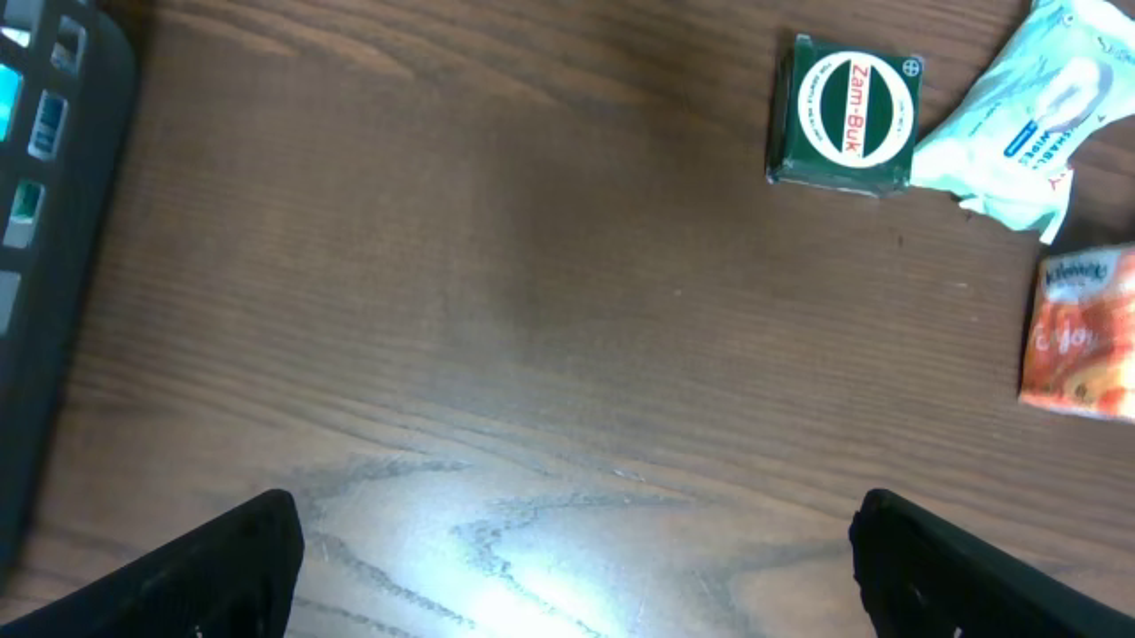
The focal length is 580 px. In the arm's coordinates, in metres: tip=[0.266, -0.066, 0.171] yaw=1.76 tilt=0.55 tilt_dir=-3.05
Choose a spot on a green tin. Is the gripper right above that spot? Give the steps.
Green tin: at (845, 105)
Going straight down, the gripper lands at: (548, 424)
Gap right in the picture: about 0.135 m
Gap up in the picture: about 0.149 m
Picture right, in the arm's axes = (cos(yaw), sin(yaw)) = (cos(1.76), sin(1.76)) = (-0.188, 0.982)
Picture up, in the arm's axes = (-sin(yaw), cos(yaw)) = (-0.982, -0.188)
Move = gap right * picture right + gap up * picture up = 0.135 * (-0.188, 0.982) + 0.149 * (-0.982, -0.188) = (-0.172, 0.105) m
Goal = tip + move = (0.266, -0.066) + (-0.172, 0.105) = (0.094, 0.039) m
Length of the move = sqrt((-0.172)^2 + 0.105^2) = 0.202 m
Lined up (within 0.02 m)? 0.202 >= 0.02, so no
